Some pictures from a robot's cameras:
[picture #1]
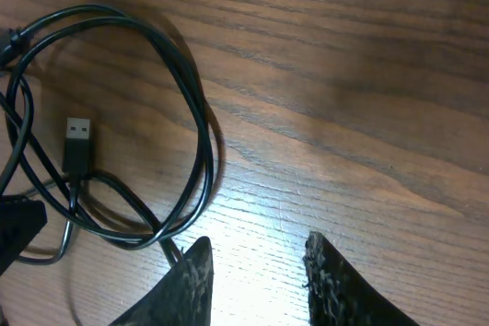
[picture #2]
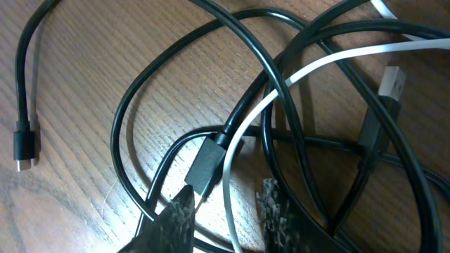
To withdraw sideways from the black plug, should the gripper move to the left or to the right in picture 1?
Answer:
right
